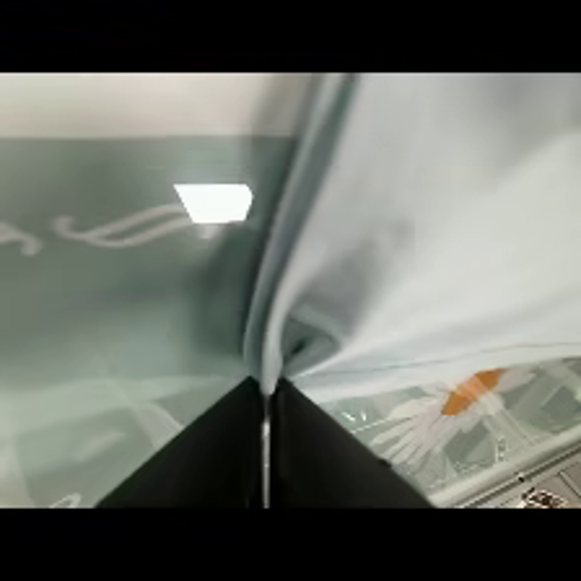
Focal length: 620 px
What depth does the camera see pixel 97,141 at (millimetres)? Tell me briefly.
The z-distance from the camera to pixel 97,141 is 98 mm.

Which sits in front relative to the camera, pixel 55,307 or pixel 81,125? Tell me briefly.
Comparing pixel 55,307 and pixel 81,125, the smaller distance from the camera belongs to pixel 81,125.

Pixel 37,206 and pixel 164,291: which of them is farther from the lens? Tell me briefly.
Between pixel 37,206 and pixel 164,291, the object deeper in the scene is pixel 164,291.

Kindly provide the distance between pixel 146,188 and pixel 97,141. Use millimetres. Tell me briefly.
Between pixel 146,188 and pixel 97,141, the distance is 14 mm.

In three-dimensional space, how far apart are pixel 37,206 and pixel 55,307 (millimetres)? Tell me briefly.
The Euclidean distance from pixel 37,206 to pixel 55,307 measures 25 mm.

